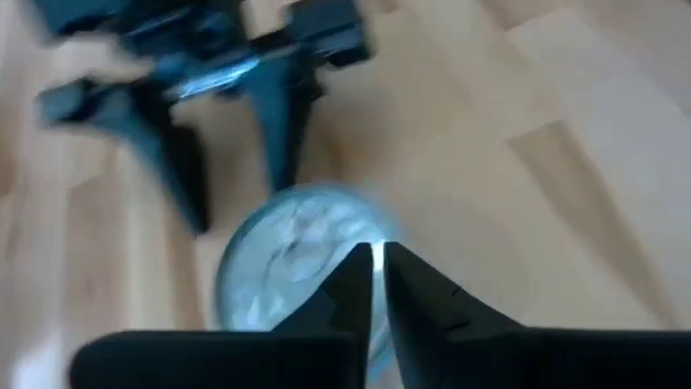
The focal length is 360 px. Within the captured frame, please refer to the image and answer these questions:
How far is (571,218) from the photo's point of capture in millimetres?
165

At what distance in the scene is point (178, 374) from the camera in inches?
1.41

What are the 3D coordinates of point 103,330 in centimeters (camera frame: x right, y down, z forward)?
(-13.2, 7.4, 19.4)

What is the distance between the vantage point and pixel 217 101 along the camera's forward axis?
0.814ft

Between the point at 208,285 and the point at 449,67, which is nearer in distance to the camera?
the point at 208,285

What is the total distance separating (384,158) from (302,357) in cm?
17.1

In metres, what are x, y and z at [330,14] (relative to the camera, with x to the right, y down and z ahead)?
(-0.007, -0.079, 0.157)

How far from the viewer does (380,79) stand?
0.736 feet

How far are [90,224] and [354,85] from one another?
0.19 m

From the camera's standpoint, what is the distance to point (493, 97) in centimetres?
20.1

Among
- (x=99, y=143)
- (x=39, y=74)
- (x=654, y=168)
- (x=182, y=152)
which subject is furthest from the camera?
(x=39, y=74)

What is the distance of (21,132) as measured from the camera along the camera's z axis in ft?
0.93

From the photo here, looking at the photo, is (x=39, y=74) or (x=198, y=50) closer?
(x=198, y=50)

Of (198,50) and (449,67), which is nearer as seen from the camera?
(198,50)

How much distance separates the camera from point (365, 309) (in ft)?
0.22

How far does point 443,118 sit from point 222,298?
0.15 m

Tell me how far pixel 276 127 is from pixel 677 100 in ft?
0.66

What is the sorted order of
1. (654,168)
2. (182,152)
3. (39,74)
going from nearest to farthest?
1. (654,168)
2. (182,152)
3. (39,74)

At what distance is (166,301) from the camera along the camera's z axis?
193 mm

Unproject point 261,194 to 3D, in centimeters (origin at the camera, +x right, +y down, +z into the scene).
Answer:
(-4.9, 0.0, 20.8)

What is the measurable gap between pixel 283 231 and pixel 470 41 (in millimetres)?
165

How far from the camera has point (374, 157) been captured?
202 mm
